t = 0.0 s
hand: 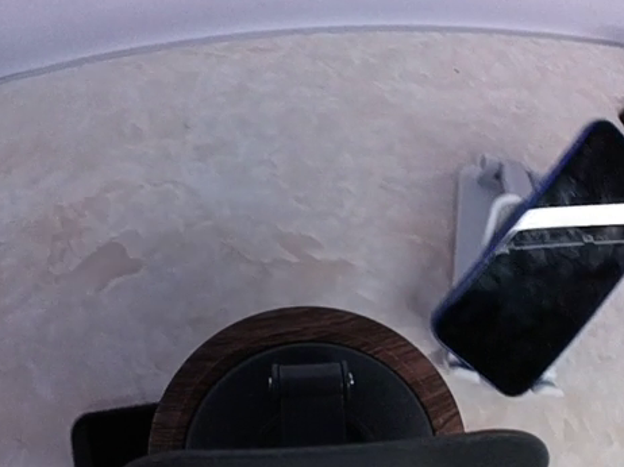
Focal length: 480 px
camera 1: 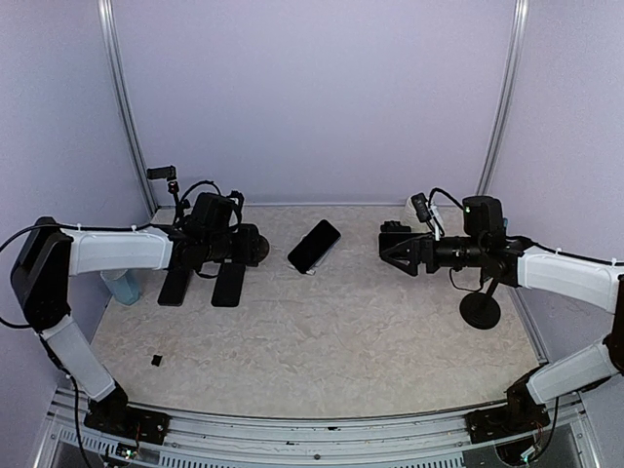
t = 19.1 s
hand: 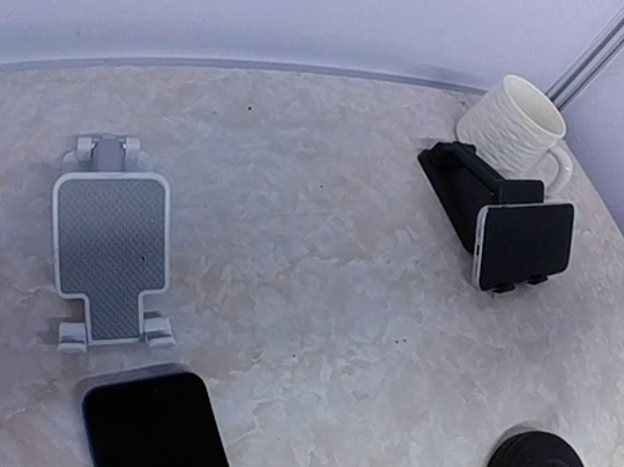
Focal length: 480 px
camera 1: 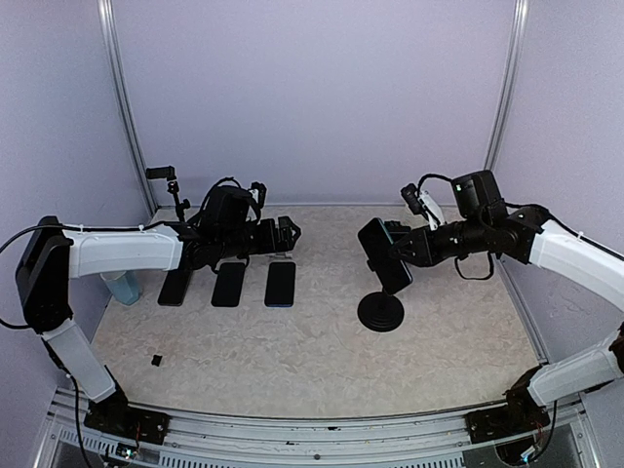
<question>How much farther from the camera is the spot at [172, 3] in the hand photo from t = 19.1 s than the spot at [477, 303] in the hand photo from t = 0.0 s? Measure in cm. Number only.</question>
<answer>16.2</answer>
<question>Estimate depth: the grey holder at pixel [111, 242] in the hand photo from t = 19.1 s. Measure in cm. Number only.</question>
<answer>24.5</answer>
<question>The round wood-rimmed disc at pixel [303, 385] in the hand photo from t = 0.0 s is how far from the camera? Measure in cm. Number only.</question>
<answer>11.4</answer>
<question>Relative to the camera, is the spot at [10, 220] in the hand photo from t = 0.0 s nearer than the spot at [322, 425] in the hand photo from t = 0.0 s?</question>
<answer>no</answer>
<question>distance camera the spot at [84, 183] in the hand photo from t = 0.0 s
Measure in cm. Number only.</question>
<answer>28.5</answer>
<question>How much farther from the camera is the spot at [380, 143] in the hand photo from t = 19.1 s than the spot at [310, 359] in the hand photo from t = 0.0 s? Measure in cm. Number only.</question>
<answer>32.4</answer>
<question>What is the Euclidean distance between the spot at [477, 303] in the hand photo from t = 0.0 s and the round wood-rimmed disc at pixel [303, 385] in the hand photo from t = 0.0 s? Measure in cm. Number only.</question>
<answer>13.8</answer>
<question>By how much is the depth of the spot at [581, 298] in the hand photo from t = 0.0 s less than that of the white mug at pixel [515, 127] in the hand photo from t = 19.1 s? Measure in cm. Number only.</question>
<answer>22.2</answer>
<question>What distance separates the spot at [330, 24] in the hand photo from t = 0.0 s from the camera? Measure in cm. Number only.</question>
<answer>42.1</answer>
